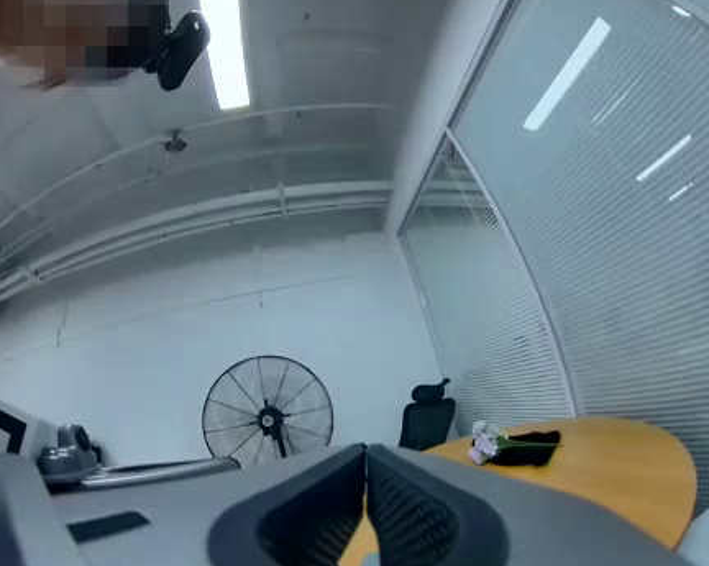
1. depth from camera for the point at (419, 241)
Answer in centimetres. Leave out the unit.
208.2
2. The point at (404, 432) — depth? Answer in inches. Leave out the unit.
61.7
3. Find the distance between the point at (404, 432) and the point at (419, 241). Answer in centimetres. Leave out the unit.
155.3
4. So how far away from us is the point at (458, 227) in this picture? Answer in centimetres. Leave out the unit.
149.4
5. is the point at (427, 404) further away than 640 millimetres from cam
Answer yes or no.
Yes
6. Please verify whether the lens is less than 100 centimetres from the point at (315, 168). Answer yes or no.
No
